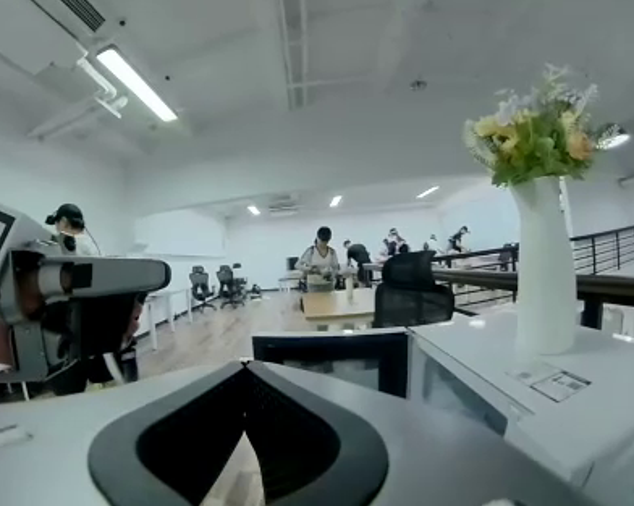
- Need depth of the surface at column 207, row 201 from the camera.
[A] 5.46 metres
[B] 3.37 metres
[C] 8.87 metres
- [B]
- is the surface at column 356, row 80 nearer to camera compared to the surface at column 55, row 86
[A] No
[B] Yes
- [A]
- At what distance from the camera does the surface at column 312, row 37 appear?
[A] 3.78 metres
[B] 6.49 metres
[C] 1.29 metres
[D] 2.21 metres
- [D]
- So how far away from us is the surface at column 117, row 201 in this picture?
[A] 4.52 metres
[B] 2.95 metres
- [B]
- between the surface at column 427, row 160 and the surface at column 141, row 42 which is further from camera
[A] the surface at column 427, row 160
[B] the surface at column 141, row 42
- [A]
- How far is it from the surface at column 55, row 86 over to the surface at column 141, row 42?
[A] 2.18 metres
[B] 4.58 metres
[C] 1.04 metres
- [C]
